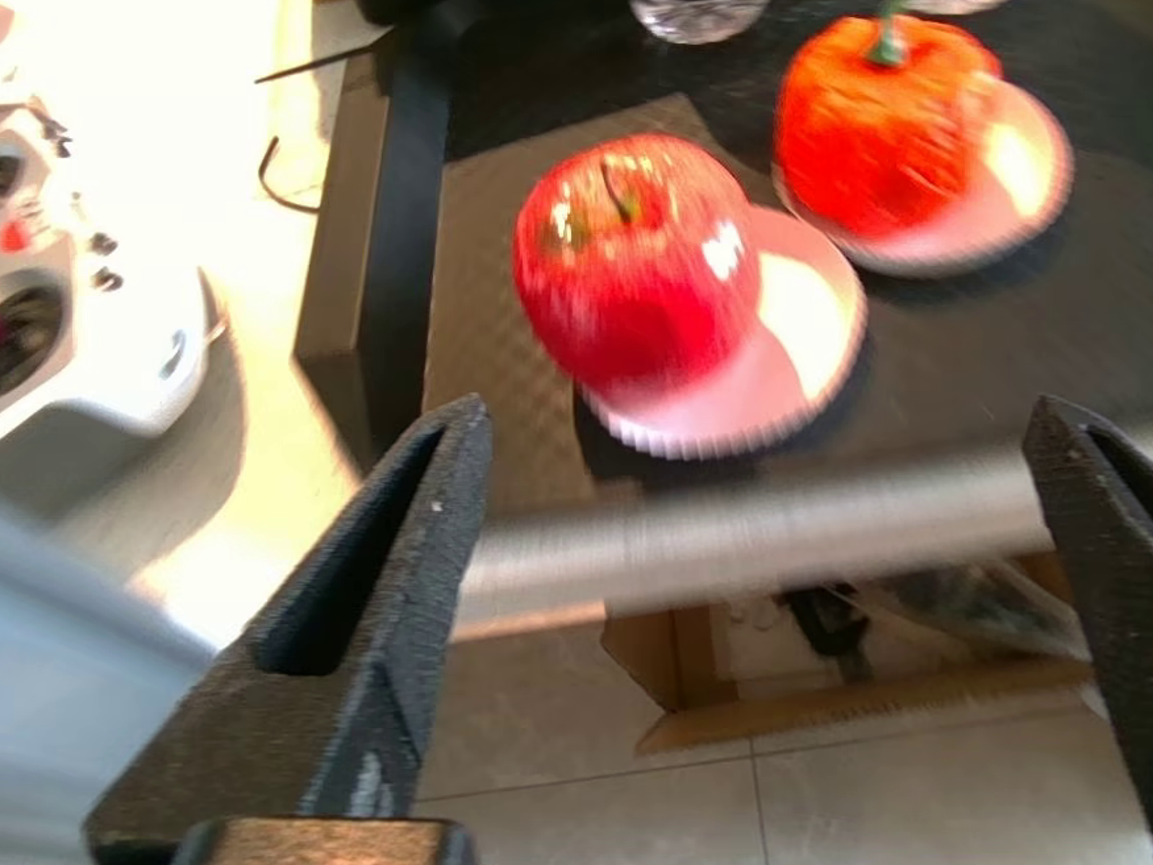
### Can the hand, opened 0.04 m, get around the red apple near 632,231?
No.

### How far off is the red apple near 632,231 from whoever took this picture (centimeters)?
About 24.6 cm.

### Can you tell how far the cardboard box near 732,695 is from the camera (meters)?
About 0.929 m.

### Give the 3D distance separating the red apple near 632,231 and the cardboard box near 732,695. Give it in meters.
About 0.767 m.

